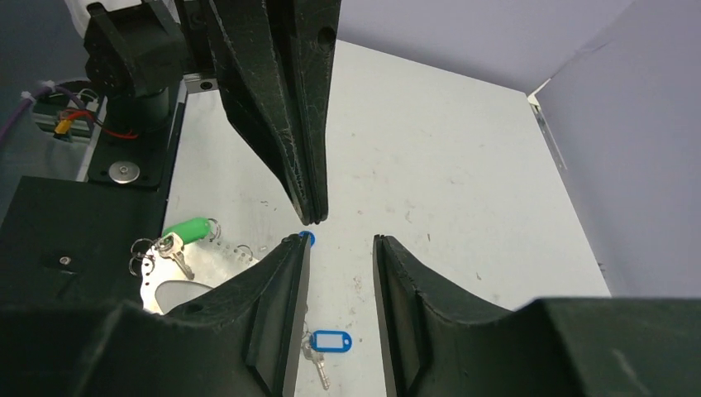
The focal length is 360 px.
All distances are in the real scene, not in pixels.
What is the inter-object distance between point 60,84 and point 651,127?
89.8 centimetres

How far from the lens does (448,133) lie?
658mm

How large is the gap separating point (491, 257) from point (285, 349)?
511 mm

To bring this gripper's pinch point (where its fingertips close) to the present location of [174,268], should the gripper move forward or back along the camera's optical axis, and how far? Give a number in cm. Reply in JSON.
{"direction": "forward", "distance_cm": 22.2}

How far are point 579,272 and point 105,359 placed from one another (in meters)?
0.73

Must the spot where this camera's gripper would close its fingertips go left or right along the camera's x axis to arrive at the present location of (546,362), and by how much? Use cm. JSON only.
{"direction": "right", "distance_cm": 2.1}

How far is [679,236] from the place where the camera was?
1.869 feet

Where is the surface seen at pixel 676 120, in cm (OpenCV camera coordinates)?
(54.7, -12.9, 58.9)

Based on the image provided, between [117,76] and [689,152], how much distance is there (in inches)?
31.33

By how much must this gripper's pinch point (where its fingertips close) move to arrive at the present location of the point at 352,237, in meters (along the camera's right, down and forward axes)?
(0.009, 0.034, 0.322)

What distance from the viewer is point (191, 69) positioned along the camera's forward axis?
0.597 feet

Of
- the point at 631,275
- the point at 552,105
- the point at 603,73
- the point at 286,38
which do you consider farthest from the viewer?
the point at 552,105

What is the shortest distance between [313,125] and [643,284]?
2.371ft

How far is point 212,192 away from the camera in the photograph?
1.407ft

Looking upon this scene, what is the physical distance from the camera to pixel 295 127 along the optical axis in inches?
5.97

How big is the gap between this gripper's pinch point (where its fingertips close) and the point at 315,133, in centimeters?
4.7

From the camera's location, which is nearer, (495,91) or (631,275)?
(631,275)

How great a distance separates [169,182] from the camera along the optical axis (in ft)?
1.37

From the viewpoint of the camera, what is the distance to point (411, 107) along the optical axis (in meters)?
0.65

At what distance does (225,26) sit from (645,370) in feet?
0.46

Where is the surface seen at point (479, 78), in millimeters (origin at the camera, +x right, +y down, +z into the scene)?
(300, -274, 817)

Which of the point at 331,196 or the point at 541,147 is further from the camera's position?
the point at 541,147

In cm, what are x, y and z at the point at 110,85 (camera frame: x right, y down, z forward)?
(-22.6, -10.7, 33.7)

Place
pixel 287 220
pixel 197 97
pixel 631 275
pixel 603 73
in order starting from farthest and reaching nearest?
pixel 603 73
pixel 631 275
pixel 197 97
pixel 287 220

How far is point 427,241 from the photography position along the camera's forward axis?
0.52 m

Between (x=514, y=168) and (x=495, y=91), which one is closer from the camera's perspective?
(x=514, y=168)

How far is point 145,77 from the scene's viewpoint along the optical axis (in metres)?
0.33
